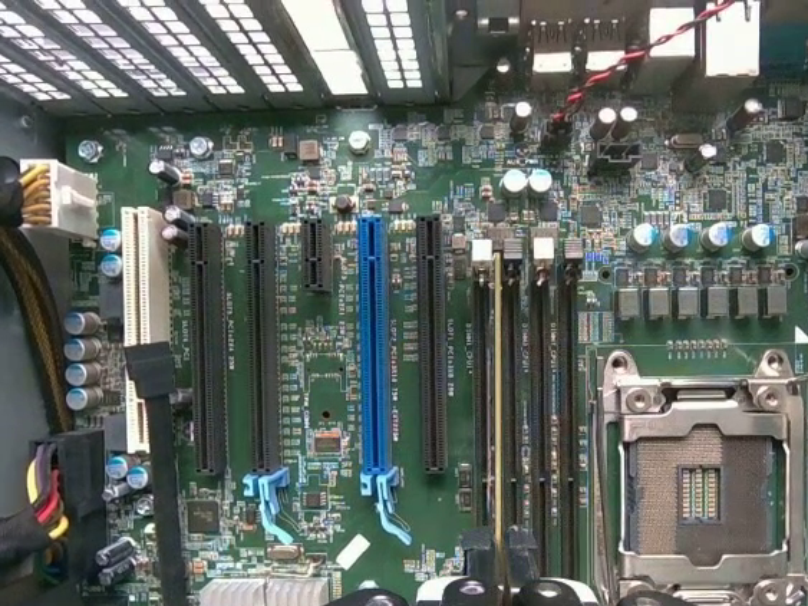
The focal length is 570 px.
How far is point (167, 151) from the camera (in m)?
0.208
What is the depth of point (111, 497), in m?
0.200
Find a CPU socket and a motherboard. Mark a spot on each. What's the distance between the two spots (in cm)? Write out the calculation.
CPU socket: pixel (703, 453), depth ≈ 20.3 cm
Motherboard: pixel (445, 322), depth ≈ 20.5 cm
Offset across the image ≈ 10.4 cm
Depth offset = 20.5 - 20.3 = 0.2 cm
Straight-line distance = √(offset across the image² + depth offset²) = √(10.4² + 0.2²) = 10.4 cm
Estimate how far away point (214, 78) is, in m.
0.183
